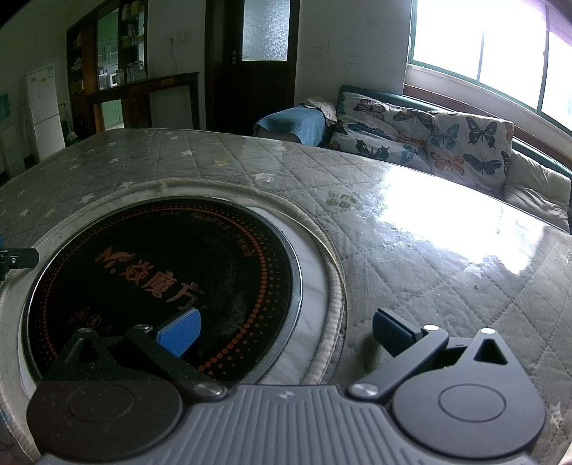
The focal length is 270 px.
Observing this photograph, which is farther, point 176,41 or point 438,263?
point 176,41

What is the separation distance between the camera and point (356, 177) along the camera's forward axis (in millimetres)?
330

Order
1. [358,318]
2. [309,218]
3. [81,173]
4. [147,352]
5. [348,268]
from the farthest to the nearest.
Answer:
1. [81,173]
2. [309,218]
3. [348,268]
4. [358,318]
5. [147,352]

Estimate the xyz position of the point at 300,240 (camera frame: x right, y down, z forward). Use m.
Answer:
(0.012, -0.006, 0.228)

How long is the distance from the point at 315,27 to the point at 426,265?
6.541 ft

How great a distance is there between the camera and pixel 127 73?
1770 mm

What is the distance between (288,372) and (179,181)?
258 millimetres

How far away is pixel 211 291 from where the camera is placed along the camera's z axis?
6.98 inches

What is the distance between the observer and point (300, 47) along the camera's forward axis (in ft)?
5.086

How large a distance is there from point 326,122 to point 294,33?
0.871 m

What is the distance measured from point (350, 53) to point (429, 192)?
67.72 inches

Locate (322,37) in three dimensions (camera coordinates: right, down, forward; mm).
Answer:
(255, -1491, 1445)

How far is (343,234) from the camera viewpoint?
23.0 centimetres

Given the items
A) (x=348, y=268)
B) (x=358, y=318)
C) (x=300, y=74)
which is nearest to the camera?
(x=358, y=318)

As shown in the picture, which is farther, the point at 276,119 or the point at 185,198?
the point at 276,119

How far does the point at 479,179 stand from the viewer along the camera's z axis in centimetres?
125.0

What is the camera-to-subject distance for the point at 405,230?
0.243m

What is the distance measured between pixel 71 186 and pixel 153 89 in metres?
1.846

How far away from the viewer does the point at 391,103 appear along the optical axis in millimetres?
1448

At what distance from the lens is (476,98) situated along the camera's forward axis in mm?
1604

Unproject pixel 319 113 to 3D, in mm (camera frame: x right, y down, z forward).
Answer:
(185, -738, 1337)

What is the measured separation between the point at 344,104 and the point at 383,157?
46.5 cm

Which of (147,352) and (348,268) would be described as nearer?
(147,352)
